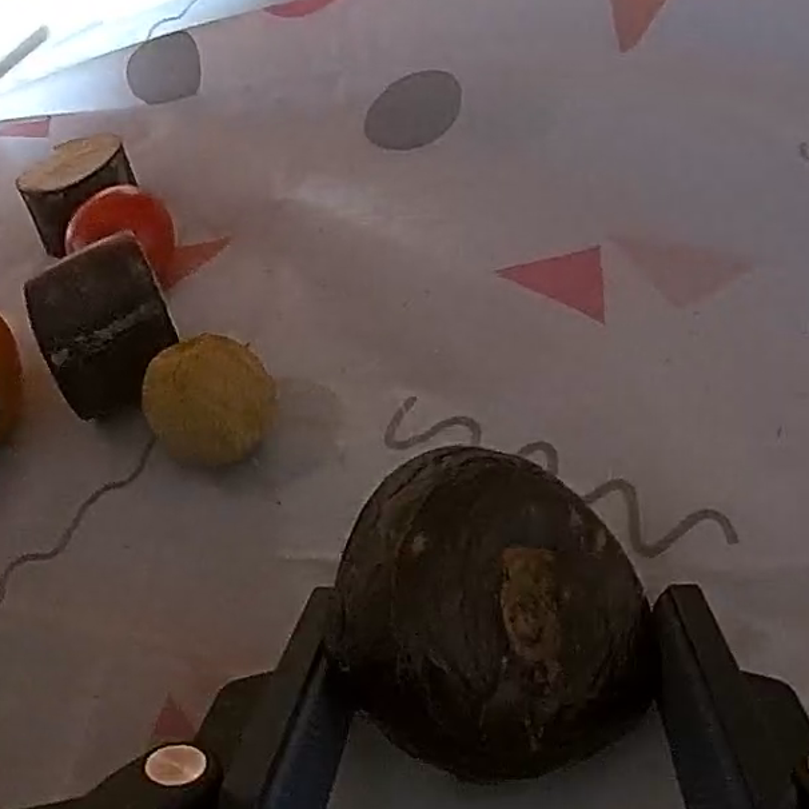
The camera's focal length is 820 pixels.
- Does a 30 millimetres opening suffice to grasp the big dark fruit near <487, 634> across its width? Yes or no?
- No.
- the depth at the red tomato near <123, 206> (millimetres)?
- Roughly 186 millimetres from the viewpoint.
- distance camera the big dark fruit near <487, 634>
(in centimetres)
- It's about 10.1 centimetres away.
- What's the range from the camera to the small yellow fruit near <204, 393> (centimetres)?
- The depth is 14.4 centimetres.
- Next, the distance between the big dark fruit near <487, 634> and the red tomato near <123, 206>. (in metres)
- Estimated: 0.147 metres.
